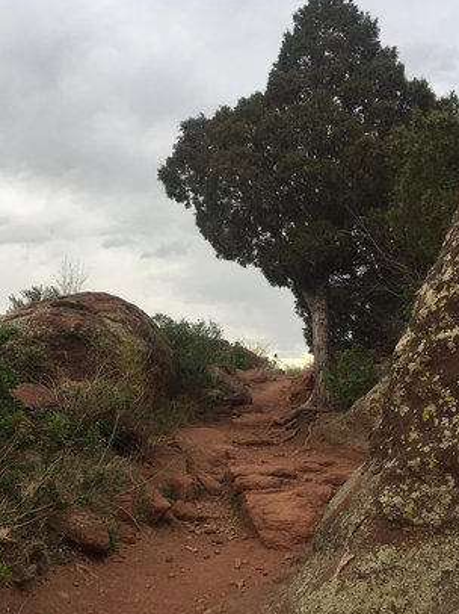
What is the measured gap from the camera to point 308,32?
17879mm

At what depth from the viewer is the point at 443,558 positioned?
3595 mm

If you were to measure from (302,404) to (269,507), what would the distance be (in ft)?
28.5

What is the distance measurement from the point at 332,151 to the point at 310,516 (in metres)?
9.88

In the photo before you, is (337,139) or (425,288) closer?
(425,288)

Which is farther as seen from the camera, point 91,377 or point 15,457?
point 91,377

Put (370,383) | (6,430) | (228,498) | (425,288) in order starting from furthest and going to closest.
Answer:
(370,383) > (228,498) > (6,430) > (425,288)

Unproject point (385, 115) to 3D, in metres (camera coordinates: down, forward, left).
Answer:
(-3.92, 15.55, -3.22)

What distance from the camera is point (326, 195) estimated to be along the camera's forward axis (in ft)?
48.8

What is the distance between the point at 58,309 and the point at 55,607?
7.46 meters

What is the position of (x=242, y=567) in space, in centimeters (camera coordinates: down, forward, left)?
(222, 626, -11)

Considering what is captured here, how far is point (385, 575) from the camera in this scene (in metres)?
3.72

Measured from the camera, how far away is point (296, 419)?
14.3m

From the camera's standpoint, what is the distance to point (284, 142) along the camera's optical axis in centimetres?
1572

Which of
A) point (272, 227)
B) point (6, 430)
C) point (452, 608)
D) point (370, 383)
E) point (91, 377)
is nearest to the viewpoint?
point (452, 608)

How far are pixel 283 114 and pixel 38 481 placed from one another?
12.0m

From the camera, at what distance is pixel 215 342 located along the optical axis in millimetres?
16295

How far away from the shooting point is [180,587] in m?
5.96

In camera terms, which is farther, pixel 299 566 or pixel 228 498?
pixel 228 498

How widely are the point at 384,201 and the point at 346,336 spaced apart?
3.40 metres

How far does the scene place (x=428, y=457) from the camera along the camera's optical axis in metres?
3.80

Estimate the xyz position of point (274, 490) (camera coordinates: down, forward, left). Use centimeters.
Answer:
(202, 814, -49)

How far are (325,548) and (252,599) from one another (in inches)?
29.7
